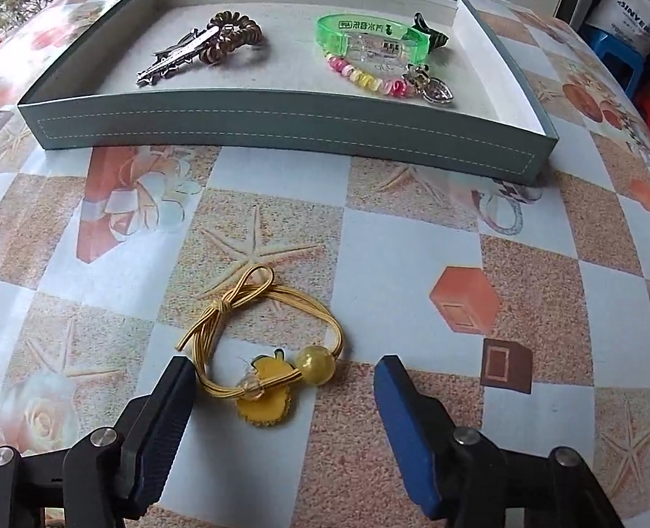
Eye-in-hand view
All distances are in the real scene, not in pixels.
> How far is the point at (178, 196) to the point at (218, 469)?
Roughly 116 millimeters.
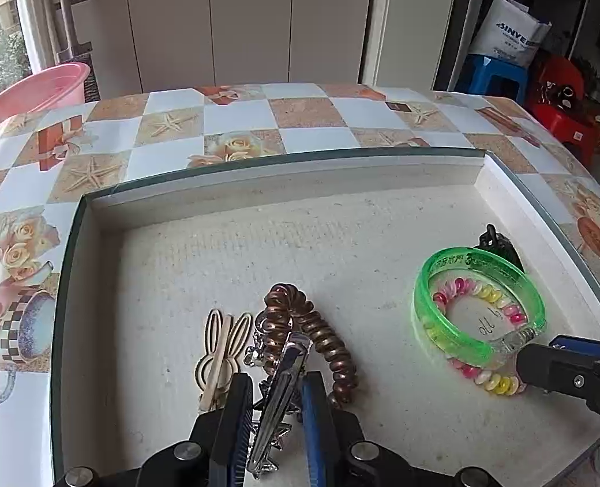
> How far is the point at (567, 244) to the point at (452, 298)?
Roughly 99 millimeters.
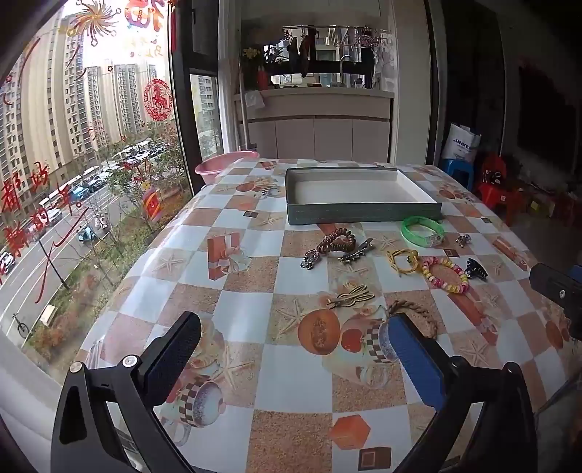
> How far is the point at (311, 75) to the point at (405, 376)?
Roughly 2207 millimeters.
